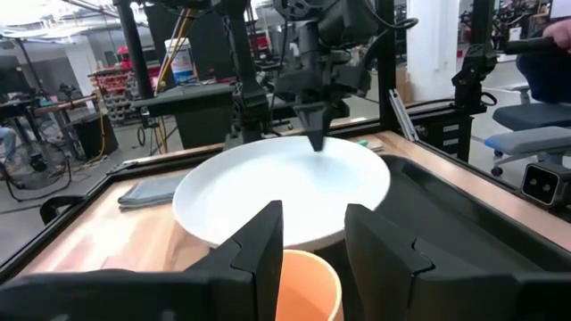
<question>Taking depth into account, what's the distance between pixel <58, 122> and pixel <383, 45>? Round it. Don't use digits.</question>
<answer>four hundred thirty-seven centimetres</answer>
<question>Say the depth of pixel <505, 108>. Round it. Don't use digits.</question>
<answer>two hundred twenty-three centimetres</answer>
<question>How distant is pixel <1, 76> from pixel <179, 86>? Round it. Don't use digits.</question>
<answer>three hundred sixty-eight centimetres</answer>
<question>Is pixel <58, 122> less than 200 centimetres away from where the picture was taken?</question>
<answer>nope</answer>
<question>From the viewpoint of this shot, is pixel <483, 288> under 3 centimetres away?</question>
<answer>nope</answer>
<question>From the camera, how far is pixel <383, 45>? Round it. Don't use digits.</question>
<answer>seventy-two centimetres</answer>
